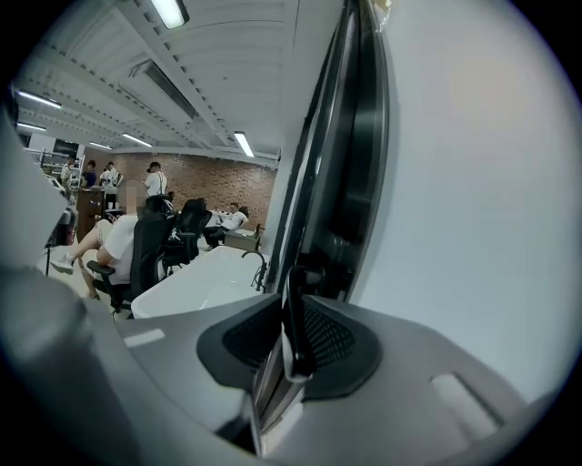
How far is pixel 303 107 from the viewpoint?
1508mm

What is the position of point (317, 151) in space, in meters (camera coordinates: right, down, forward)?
(0.039, -0.122, 0.199)

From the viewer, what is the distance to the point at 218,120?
230.6 cm

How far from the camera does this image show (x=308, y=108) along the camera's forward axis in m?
1.497

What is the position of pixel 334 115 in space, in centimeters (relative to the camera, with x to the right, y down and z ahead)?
(6.1, -16.7, 16.4)

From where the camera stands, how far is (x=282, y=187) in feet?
9.643

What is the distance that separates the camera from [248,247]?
6.529ft

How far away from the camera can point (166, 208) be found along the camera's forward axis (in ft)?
2.477

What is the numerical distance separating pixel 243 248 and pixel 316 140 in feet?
6.506

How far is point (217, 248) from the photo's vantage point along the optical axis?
1708mm

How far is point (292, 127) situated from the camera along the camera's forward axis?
2019 millimetres
